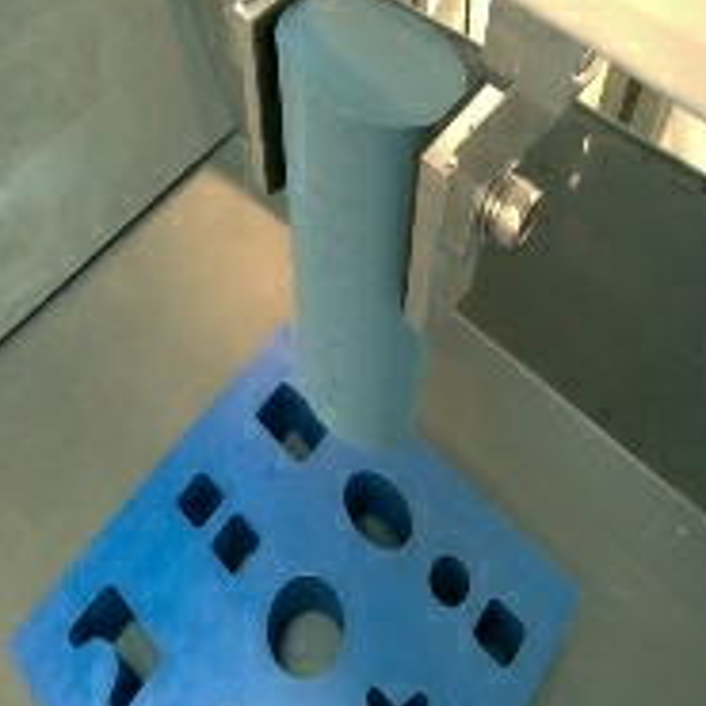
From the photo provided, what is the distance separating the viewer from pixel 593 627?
1.222 feet

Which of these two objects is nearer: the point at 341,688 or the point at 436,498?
the point at 341,688

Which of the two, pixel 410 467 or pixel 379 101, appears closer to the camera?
pixel 379 101

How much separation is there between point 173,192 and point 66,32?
135mm

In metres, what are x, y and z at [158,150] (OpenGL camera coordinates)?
(-0.183, 0.143, -0.548)

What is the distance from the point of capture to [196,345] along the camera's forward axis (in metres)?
0.473

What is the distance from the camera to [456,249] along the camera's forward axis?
0.395 feet

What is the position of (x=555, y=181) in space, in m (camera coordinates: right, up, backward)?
(0.121, 0.077, -0.361)

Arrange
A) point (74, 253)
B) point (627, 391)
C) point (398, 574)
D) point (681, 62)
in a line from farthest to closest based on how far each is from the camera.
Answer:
point (74, 253) → point (627, 391) → point (398, 574) → point (681, 62)

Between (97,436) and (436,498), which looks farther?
(97,436)

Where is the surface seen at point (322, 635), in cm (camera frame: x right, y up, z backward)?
(-1.9, -13.2, -37.1)

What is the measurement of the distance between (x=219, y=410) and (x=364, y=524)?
11.1 cm

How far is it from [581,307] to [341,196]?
309 mm

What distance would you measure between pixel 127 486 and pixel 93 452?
3.7 cm

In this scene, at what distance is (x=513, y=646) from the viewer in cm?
34.1

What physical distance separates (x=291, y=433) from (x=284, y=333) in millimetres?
56

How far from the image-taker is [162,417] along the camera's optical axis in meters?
0.444

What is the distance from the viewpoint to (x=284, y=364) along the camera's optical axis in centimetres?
40.3

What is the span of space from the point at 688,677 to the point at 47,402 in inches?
18.11

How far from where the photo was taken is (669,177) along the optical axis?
0.314m

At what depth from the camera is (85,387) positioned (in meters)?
0.458

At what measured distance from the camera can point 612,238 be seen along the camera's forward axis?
0.354 metres

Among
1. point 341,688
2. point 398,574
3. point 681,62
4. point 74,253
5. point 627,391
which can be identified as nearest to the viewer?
point 681,62
